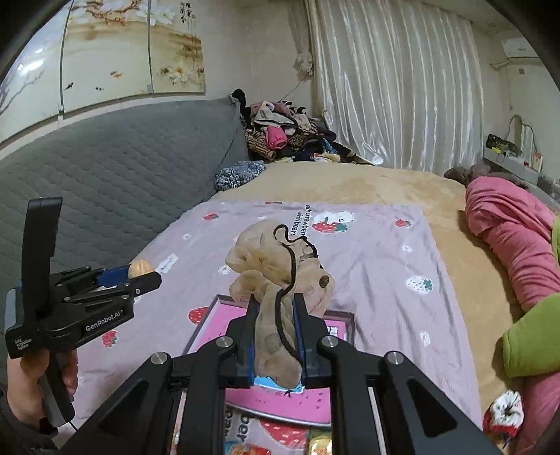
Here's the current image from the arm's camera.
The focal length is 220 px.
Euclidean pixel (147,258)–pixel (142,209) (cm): 26.1
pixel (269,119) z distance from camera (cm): 164.2
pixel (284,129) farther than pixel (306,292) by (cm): 152.1
